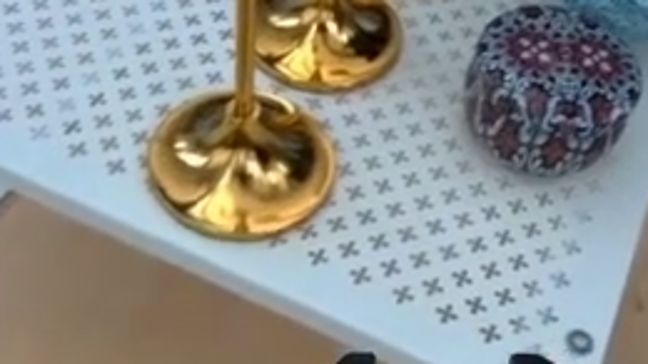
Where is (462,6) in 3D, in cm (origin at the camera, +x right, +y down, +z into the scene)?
(6.3, -7.9, 36.9)

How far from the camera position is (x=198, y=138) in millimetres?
290

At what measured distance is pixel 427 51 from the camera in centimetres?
34.9

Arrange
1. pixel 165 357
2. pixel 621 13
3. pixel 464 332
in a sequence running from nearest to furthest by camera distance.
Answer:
pixel 464 332, pixel 621 13, pixel 165 357

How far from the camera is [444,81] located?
13.36 inches

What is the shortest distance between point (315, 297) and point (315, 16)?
0.391 ft

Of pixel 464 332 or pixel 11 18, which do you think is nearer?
pixel 464 332

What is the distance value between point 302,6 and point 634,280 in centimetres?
27.3

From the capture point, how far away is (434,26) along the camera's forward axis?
0.360m

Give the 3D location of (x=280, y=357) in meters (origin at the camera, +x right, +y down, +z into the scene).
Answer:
(-0.023, 0.093, 0.421)

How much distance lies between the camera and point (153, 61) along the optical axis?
32.9 centimetres

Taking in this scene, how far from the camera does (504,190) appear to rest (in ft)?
1.005

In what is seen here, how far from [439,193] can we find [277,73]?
3.18 inches

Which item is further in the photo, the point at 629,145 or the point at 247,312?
the point at 247,312

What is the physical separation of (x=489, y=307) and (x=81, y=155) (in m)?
0.156

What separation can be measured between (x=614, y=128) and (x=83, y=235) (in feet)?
0.972

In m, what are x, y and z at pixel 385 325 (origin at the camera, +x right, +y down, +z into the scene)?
(0.021, 0.048, 0.269)

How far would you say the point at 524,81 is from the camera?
0.284 metres

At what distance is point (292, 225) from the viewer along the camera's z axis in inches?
11.18

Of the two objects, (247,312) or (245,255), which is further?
(247,312)

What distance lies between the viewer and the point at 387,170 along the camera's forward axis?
0.307m

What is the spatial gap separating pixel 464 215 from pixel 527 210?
25 mm

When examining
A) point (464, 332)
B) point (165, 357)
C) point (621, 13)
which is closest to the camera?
point (464, 332)
